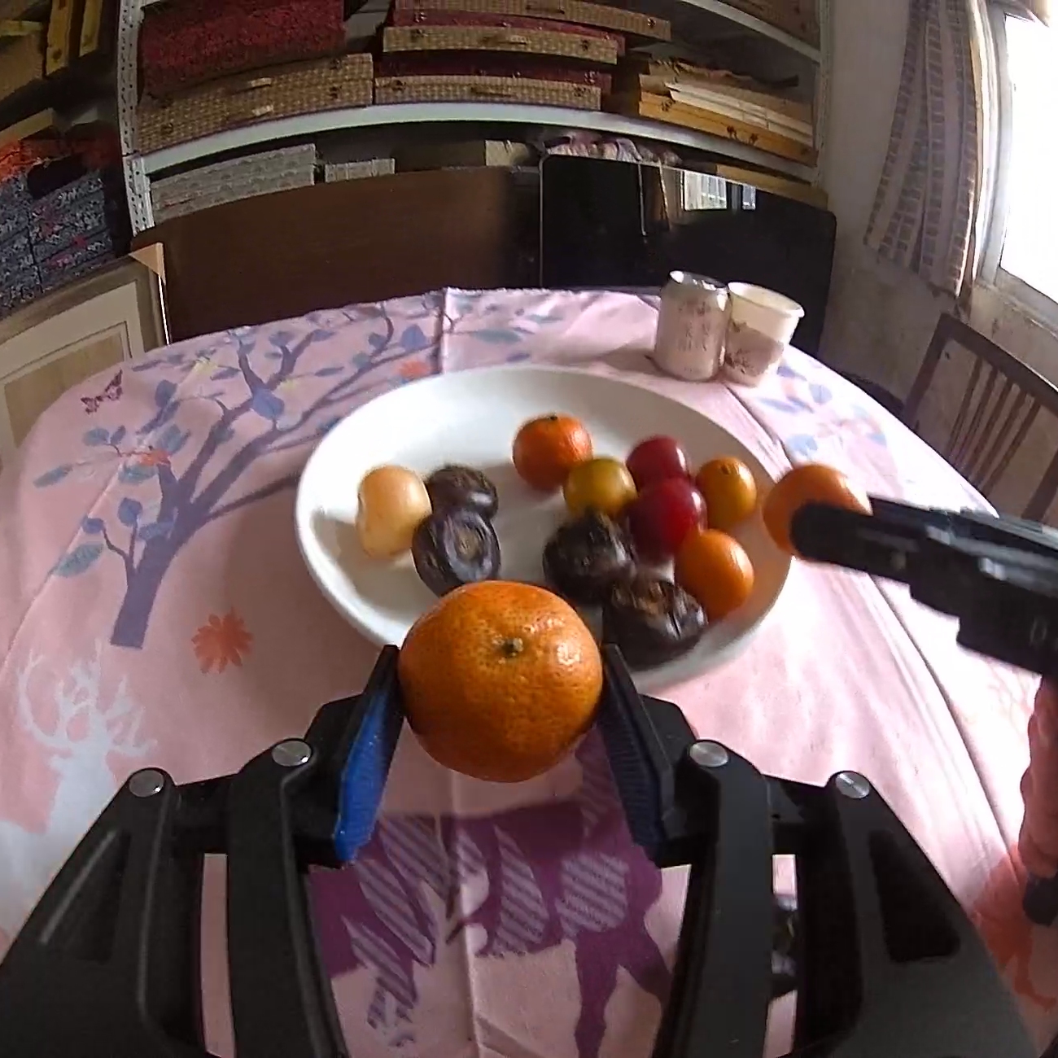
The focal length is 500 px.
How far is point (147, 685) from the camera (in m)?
0.19
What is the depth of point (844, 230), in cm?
105.8
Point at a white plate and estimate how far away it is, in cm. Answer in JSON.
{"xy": [461, 417], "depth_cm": 32.4}
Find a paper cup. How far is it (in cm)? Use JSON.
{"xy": [764, 317], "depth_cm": 36.3}
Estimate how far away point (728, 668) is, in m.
0.21
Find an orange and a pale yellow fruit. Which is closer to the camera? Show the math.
Orange: at (502, 670), depth ~ 9.7 cm
Pale yellow fruit: at (393, 494), depth ~ 21.5 cm
Compare the depths: 9.7 < 21.5
Closer: orange
